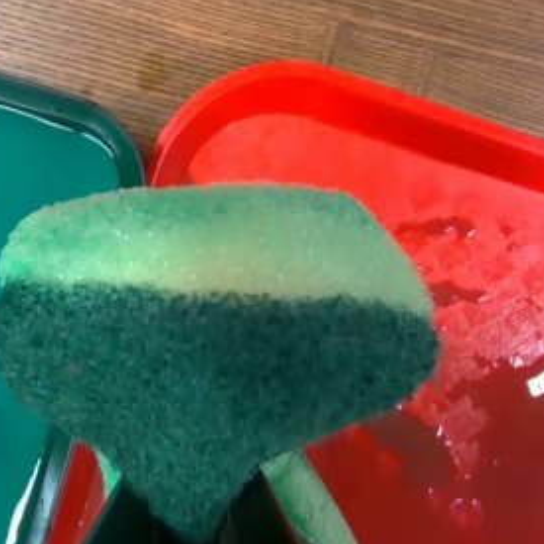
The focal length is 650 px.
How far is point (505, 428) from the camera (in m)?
0.242
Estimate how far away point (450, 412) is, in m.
0.238
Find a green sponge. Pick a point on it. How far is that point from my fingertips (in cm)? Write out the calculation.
Where the fingertips would meet: at (192, 482), depth ≈ 9.5 cm
Green sponge: at (210, 325), depth ≈ 7.0 cm
Ahead = object depth - fingertip depth = 7.0 - 9.5 = -2.5 cm
Right of the fingertips ≈ 0.2 cm
Down from the fingertips ≈ -2.6 cm
Total distance = sqrt(ahead^2 + right^2 + down^2) = sqrt((-2.5)^2 + 0.2^2 + (-2.6)^2) = 3.6 cm
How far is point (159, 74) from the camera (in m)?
0.213
